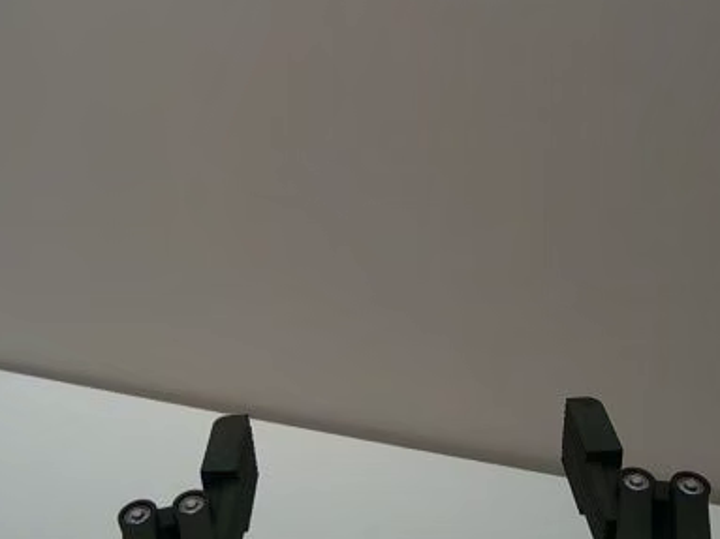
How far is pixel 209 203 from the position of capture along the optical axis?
0.427 m

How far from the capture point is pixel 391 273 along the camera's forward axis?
0.418 m

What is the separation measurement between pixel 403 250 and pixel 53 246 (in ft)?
0.719

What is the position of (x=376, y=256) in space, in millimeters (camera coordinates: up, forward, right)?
(8, 416, 10)

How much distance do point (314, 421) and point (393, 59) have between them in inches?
8.98

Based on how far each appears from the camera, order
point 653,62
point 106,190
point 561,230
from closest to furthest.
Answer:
point 653,62
point 561,230
point 106,190

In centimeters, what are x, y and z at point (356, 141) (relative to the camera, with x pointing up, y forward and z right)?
(6.8, 39.2, -0.2)

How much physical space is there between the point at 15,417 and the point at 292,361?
0.166m

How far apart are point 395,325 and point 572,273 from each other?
105mm

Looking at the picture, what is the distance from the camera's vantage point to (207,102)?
15.84 inches

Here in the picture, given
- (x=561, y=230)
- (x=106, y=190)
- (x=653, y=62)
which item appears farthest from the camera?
(x=106, y=190)

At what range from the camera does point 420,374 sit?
1.438 feet

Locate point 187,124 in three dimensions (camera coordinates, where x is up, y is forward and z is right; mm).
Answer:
(80, 410, -95)

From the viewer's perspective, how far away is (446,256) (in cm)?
40.6

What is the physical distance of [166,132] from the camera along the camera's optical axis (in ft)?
1.362

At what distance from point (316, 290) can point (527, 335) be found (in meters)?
0.123

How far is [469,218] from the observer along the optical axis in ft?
1.294

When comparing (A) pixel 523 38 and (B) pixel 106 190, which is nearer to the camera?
(A) pixel 523 38

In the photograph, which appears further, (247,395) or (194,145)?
(247,395)

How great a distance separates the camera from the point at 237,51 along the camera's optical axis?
38.8 centimetres

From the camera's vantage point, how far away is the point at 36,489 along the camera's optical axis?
400 mm

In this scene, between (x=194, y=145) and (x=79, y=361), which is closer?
(x=194, y=145)

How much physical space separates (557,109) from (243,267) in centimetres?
19.9
